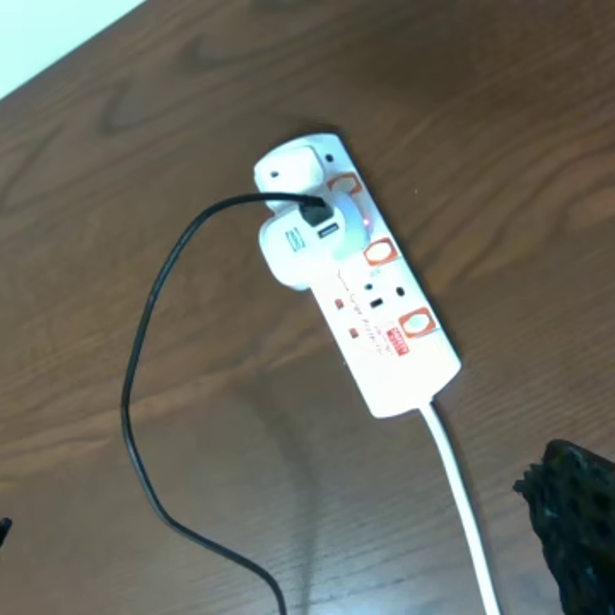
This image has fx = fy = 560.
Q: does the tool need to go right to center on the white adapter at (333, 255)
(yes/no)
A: Yes.
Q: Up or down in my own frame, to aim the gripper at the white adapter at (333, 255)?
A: Down.
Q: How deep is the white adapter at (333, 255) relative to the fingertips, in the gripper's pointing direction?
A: About 10.5 in.
